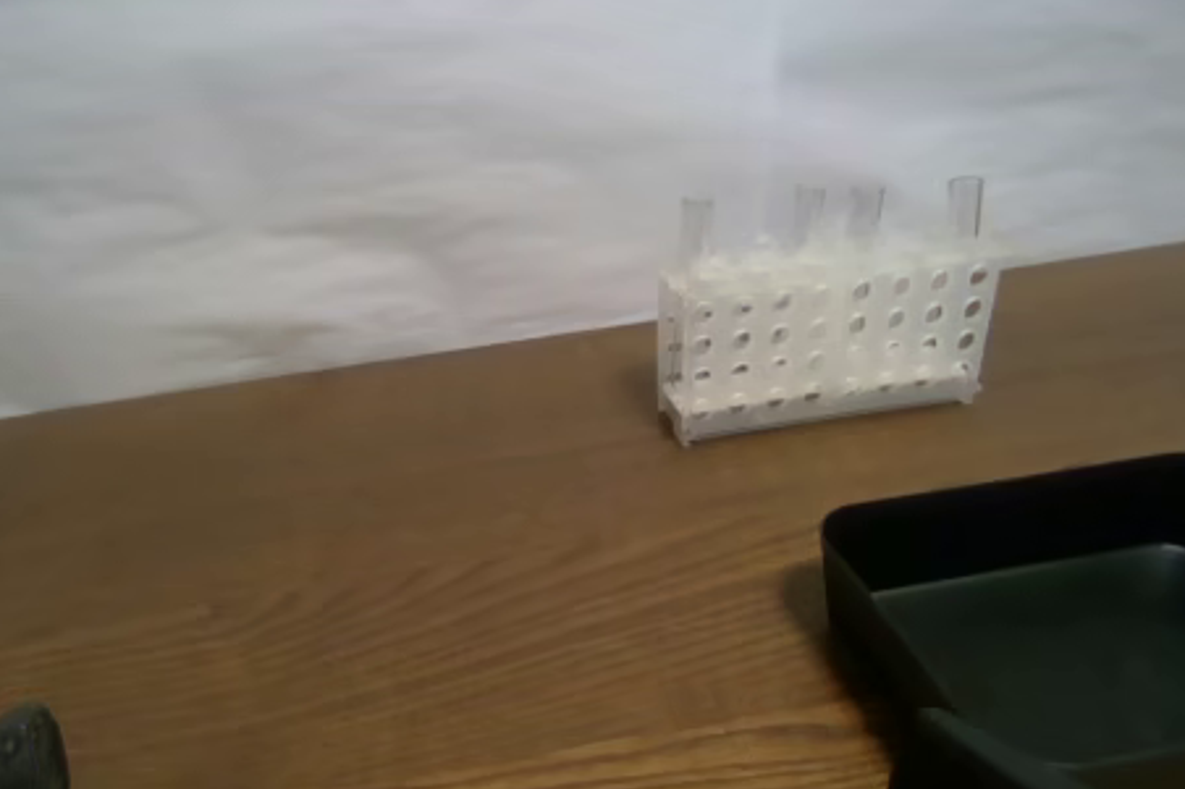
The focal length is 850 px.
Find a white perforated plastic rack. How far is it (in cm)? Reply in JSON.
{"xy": [824, 326], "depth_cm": 46.1}
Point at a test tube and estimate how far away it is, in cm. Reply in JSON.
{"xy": [966, 184], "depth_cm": 61.2}
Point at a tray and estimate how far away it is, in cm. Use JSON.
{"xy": [1086, 604], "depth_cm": 34.4}
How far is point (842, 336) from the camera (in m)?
0.465
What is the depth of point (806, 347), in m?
0.466
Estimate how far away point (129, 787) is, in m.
0.321
